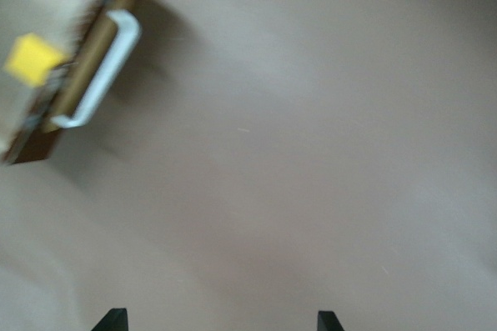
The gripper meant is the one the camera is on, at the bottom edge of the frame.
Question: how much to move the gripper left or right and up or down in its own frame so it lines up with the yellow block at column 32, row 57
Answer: 25.5 cm to the left, then 21.1 cm up

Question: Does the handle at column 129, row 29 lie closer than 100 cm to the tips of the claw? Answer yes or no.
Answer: yes

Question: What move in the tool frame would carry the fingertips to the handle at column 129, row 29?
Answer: 13.6 cm to the left, then 24.9 cm up, then 27.6 cm forward

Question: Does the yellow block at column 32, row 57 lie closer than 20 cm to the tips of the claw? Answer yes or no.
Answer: no

